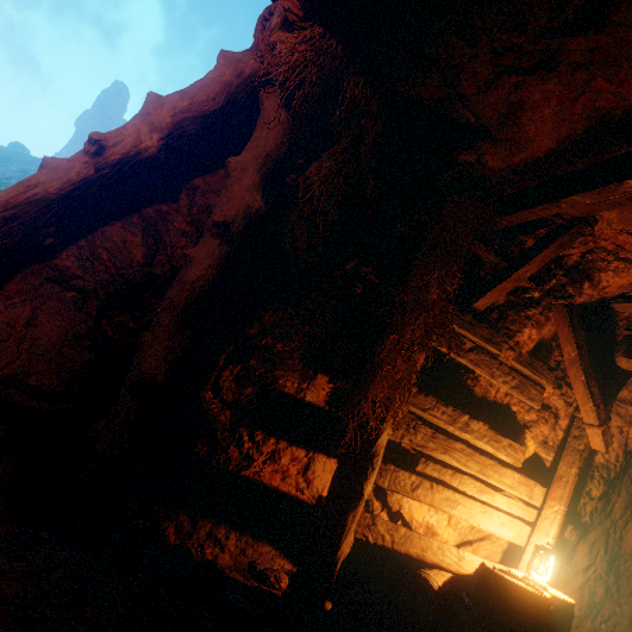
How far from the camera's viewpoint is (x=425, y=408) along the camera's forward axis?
454 cm

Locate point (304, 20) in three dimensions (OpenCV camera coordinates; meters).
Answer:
(-0.09, -2.01, 3.23)

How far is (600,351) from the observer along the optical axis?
527 centimetres

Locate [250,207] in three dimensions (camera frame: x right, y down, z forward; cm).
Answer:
(-52, -84, 359)

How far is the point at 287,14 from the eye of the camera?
325cm

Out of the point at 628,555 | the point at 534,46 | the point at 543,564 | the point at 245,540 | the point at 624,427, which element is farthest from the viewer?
the point at 628,555

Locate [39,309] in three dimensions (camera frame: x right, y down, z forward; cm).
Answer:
(-206, -4, 325)

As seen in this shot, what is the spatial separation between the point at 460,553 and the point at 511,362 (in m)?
2.14

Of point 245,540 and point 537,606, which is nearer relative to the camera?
point 537,606

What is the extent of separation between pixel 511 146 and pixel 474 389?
2.47m

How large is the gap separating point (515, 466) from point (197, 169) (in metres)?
4.75

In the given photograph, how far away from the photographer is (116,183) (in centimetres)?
340

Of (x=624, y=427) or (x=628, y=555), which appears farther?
(x=628, y=555)

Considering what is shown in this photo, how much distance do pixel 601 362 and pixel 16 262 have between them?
234 inches

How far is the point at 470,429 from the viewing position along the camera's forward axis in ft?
15.7

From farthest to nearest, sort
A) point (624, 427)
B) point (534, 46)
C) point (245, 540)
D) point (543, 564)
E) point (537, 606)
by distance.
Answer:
point (624, 427) → point (543, 564) → point (245, 540) → point (537, 606) → point (534, 46)

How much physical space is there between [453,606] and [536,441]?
2.12 m

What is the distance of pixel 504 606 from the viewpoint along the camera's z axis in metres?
3.66

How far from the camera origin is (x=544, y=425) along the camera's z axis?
5274 millimetres

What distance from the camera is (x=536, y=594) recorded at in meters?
3.67

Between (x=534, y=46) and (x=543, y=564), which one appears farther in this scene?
(x=543, y=564)

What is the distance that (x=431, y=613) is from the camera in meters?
4.09

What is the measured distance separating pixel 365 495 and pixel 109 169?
10.7ft
